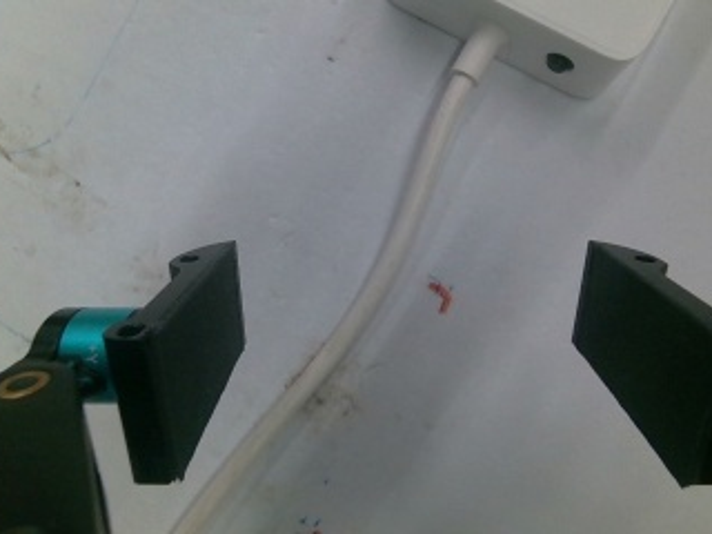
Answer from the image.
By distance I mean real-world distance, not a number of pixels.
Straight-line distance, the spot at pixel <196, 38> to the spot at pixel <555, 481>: 202 millimetres.
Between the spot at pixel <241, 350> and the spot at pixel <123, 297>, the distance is 82 millimetres.
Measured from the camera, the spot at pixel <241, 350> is 119 millimetres away.
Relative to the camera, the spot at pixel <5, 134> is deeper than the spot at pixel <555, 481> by 25 millimetres.
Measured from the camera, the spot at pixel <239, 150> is 175 millimetres away.
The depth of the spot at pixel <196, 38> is 179 millimetres.
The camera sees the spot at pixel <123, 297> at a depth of 178 millimetres.
